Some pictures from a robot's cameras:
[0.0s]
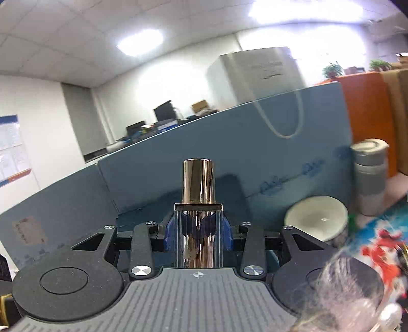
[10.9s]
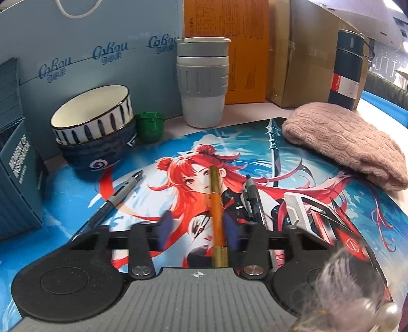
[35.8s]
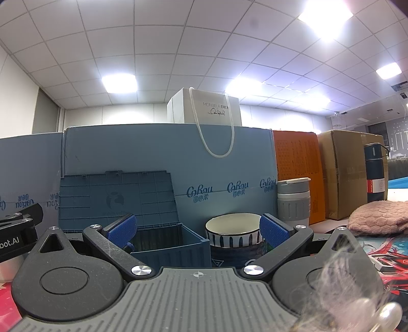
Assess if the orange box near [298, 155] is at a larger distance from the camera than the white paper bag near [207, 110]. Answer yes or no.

yes

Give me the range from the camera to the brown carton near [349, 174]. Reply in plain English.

Depth: 45.8 centimeters.

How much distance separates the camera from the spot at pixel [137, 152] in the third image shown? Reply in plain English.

About 33.1 centimeters.

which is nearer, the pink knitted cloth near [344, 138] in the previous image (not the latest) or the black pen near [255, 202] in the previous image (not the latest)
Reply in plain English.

Pretty sure it's the black pen.

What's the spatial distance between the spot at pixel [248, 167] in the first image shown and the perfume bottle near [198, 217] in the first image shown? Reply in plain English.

18.5 centimeters

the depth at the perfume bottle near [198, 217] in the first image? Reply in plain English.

The perfume bottle near [198, 217] in the first image sits about 11.3 centimeters away.

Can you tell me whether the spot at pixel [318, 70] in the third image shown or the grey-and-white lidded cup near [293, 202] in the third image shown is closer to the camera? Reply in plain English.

The grey-and-white lidded cup near [293, 202] in the third image shown sits closer.

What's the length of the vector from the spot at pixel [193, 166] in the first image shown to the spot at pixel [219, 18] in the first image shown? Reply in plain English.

About 352.4 centimeters, straight-line.

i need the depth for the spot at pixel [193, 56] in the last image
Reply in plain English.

Roughly 244.0 centimeters from the viewpoint.

